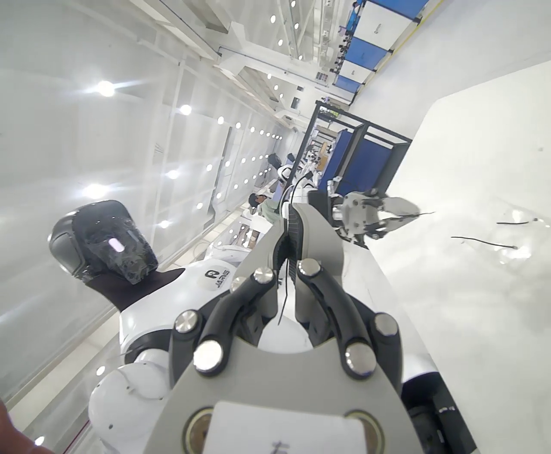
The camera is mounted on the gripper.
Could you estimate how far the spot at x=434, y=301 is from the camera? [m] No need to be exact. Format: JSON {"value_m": 0.4}
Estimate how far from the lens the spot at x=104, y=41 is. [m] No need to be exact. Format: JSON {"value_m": 2.6}
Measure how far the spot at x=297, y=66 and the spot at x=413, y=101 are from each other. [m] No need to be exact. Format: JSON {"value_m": 3.9}
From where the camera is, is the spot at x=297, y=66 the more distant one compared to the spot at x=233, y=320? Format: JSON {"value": true}
